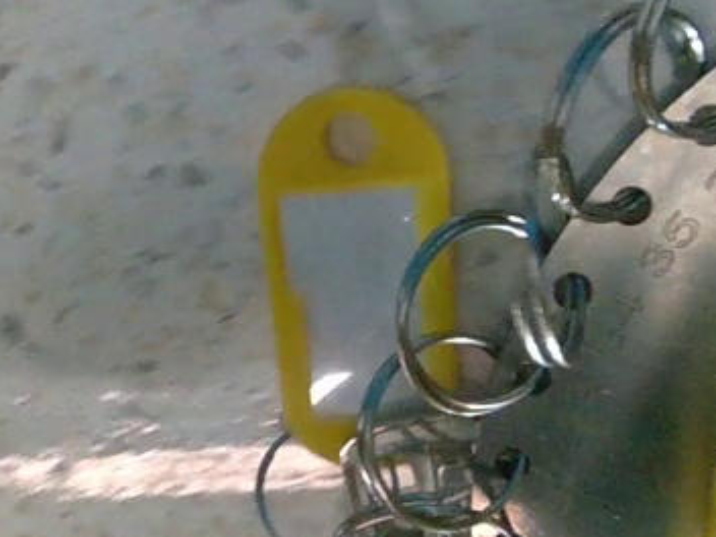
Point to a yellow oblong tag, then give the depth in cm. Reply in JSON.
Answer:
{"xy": [350, 255], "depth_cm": 9.7}

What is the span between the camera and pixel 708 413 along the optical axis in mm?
99

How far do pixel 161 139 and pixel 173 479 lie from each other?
4.8cm

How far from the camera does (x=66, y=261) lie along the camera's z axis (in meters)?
0.102

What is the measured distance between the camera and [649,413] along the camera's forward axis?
10.0cm

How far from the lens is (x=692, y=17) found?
85 millimetres

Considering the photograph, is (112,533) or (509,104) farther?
(112,533)

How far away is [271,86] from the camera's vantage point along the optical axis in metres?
0.092

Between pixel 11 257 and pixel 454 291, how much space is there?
5.8 centimetres

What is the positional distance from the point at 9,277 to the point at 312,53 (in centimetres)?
5.1

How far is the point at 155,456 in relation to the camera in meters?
0.110

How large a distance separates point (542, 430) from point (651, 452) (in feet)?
0.043

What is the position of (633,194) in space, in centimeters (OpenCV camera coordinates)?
(3.1, -0.8, 9.1)

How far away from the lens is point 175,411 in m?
0.107

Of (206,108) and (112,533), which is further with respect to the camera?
(112,533)

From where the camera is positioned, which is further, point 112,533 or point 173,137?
point 112,533

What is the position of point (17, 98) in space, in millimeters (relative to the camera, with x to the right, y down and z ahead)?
(-43, -21, 95)

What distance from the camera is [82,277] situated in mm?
102
